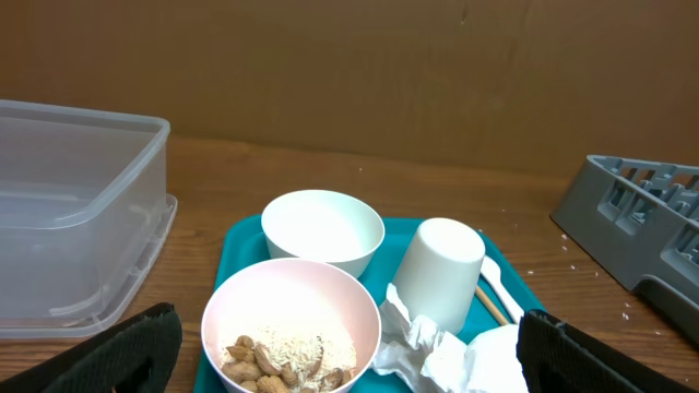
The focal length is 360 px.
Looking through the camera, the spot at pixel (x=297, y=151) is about sixty centimetres away.
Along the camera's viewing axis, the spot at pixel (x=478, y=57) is fifty-six centimetres out.
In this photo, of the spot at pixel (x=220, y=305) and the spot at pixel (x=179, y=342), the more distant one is the spot at pixel (x=220, y=305).
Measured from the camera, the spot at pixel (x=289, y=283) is twenty-nine centimetres away.
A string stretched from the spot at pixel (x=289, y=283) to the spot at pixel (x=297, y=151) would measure thirty-five centimetres.
